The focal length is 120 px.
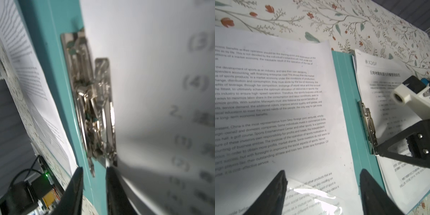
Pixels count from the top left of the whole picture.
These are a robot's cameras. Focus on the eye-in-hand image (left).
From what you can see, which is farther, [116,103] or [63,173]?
[63,173]

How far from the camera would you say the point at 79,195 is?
0.244ft

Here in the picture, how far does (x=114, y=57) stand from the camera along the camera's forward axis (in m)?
0.051

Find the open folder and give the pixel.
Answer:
(48,37)

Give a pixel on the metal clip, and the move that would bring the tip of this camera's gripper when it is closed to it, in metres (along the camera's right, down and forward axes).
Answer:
(92,104), offset (0.002, -0.050, -0.021)

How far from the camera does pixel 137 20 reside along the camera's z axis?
0.041 m

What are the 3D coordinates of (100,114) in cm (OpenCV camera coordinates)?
(-0.5, 0.4, 7.1)

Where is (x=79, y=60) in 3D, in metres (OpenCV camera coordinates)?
(-0.016, -0.024, 0.065)

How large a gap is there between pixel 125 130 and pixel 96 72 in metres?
0.033

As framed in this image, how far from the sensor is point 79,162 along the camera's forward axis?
0.471 ft

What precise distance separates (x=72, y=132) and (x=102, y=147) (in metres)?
0.051

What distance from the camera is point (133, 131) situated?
6.4 cm

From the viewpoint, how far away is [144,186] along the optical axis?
0.074 meters

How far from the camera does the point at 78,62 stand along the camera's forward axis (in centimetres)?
6.5

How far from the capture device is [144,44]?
0.043 metres

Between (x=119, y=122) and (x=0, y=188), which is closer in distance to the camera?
(x=119, y=122)

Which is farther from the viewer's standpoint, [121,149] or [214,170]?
[121,149]

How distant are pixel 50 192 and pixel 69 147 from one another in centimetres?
36.7

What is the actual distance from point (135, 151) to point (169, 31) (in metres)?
0.053
